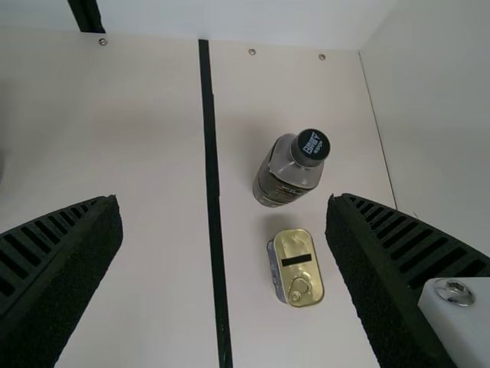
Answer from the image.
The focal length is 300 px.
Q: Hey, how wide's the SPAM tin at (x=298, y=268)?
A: 6.5 cm
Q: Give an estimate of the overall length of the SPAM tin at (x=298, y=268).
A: 10.0 cm
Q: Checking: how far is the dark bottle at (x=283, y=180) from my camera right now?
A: 35.6 cm
